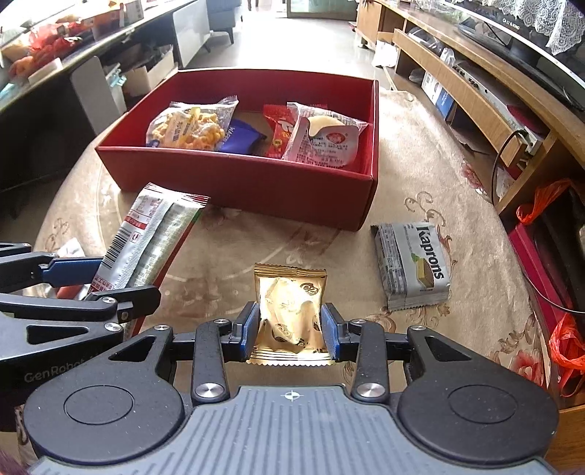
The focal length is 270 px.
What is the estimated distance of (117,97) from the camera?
575mm

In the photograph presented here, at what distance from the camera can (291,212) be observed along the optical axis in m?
0.237

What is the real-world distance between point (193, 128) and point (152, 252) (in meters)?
0.147

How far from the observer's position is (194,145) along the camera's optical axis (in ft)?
0.788

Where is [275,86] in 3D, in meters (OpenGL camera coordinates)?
(-0.022, 0.203, -0.302)

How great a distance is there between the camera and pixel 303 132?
0.709 feet

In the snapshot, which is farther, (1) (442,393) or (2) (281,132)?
(2) (281,132)

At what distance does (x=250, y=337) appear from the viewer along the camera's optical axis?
0.350 ft

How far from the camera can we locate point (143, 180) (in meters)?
0.246

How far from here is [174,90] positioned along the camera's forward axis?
0.308 metres

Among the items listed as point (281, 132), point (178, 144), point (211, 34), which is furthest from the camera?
point (211, 34)

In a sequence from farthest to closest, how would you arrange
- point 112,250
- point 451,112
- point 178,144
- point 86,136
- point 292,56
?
point 292,56 > point 451,112 > point 86,136 > point 178,144 > point 112,250

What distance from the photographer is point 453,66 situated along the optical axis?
1.468 feet

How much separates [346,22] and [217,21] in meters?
1.266

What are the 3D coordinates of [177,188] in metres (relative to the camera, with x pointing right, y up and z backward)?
(-0.112, 0.057, -0.245)

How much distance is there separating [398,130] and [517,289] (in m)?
0.245

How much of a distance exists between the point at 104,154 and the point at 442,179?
0.372 m

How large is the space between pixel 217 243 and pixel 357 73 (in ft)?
3.902

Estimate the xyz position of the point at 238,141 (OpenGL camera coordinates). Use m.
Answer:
(-0.060, 0.115, -0.280)

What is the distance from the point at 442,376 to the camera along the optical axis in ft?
0.185

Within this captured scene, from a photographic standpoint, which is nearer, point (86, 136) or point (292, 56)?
point (86, 136)

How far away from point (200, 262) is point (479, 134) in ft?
2.566

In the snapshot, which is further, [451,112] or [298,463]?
[451,112]
